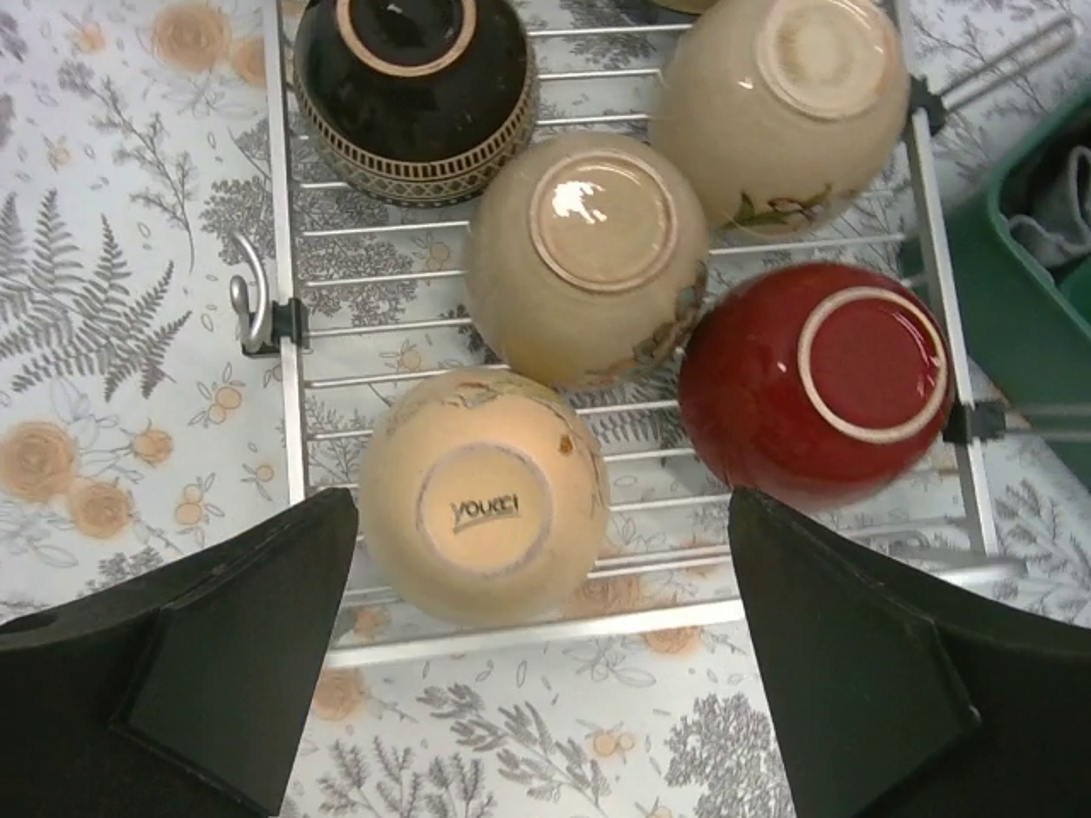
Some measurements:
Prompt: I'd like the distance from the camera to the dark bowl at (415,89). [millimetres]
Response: 259

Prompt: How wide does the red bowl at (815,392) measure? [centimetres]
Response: 11

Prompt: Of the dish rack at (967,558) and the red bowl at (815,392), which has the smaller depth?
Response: red bowl

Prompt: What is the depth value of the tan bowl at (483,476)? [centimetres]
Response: 24

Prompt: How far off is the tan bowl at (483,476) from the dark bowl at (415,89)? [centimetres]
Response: 15

